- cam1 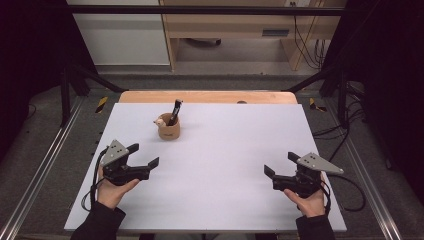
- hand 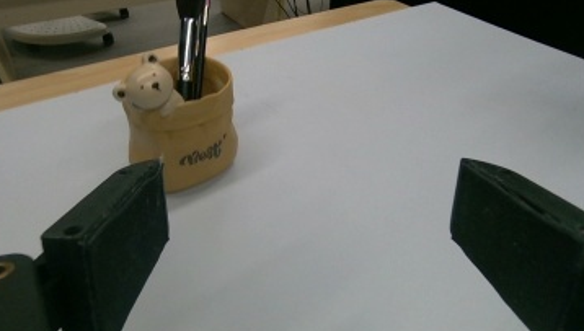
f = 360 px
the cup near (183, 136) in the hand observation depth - 23.5 cm.
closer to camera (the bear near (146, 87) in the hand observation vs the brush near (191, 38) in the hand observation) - The bear.
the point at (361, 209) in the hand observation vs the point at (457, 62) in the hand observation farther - The point at (457, 62) in the hand observation.
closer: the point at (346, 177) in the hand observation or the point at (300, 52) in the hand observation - The point at (346, 177) in the hand observation.
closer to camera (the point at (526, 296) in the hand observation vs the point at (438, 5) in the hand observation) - The point at (526, 296) in the hand observation.
